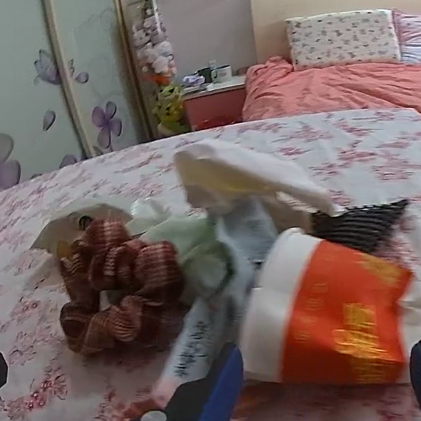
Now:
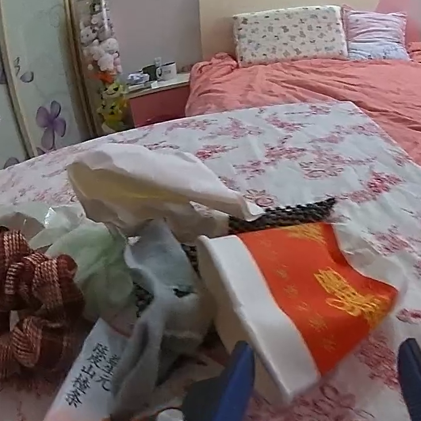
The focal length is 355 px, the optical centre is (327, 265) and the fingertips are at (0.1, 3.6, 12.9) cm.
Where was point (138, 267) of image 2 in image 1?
[233, 255]
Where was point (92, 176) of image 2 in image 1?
[197, 165]
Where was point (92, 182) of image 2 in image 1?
[196, 171]
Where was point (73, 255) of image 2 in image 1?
[172, 242]
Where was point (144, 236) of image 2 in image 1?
[240, 227]
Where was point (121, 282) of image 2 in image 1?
[215, 268]
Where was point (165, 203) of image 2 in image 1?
[261, 196]
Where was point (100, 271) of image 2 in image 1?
[195, 257]
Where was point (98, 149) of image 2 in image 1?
[201, 142]
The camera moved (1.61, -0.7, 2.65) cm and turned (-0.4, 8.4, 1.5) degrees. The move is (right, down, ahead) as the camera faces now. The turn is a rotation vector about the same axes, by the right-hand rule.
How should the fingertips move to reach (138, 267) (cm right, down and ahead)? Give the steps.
Same point in image 1: (233, 255)
Lens distortion: too large to triangulate
Depth ≈ 15.0 cm
Right of the camera ≈ -8.9 cm
Down from the camera ≈ 0.1 cm
Offset = (right, down, depth) − fingertips = (-8.9, 0.1, 15.0) − (0.1, 3.6, 12.9) = (-9.0, -3.5, 2.1) cm
If I closed now, would that point be between the fingertips? no
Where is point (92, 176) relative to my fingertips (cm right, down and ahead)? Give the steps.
Same point in image 1: (197, 165)
Lens distortion: too large to triangulate
Depth ≈ 15.2 cm
Right of the camera ≈ -12.3 cm
Down from the camera ≈ -4.7 cm
Offset = (right, down, depth) − fingertips = (-12.3, -4.7, 15.2) − (0.1, 3.6, 12.9) = (-12.4, -8.3, 2.3) cm
If I closed now, would that point be between the fingertips? no
